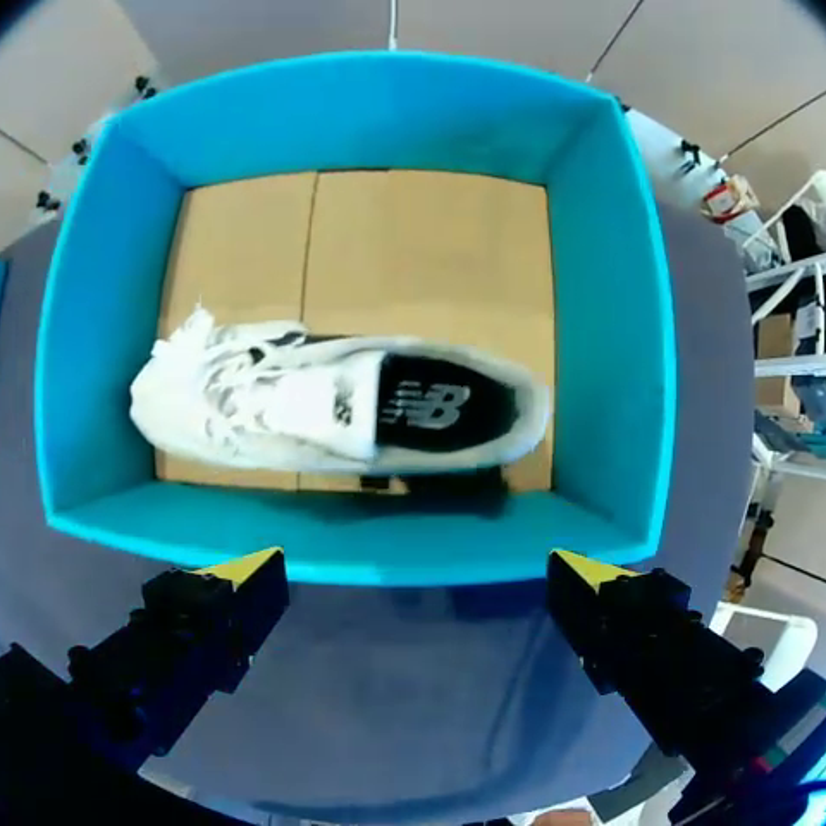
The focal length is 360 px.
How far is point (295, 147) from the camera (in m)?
0.22
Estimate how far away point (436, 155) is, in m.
0.25
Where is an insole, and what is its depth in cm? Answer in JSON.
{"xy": [437, 405], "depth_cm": 23.5}
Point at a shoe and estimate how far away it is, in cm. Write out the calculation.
Pixel: (269, 396)
Opposite edges: (330, 471), (349, 338)
Apparent size = √((349 - 330)² + (471 - 338)²) = 134 px
Real size ≈ 6.6 cm
Depth = focal length · real size / apparent size = 360 · 6.6 / 134 = 17.7 cm
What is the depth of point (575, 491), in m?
0.25
